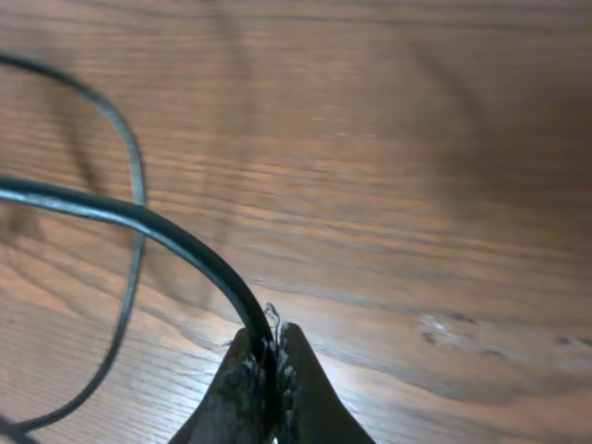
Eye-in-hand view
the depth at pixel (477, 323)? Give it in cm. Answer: Estimated at 19.5 cm.
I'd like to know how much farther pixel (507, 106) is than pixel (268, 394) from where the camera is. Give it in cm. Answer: 13.4 cm behind.
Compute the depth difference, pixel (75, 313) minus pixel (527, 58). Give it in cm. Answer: About 5.0 cm further away.
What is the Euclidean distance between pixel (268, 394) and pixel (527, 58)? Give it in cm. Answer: About 20.5 cm apart.
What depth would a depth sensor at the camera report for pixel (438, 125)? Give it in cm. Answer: About 20.6 cm.
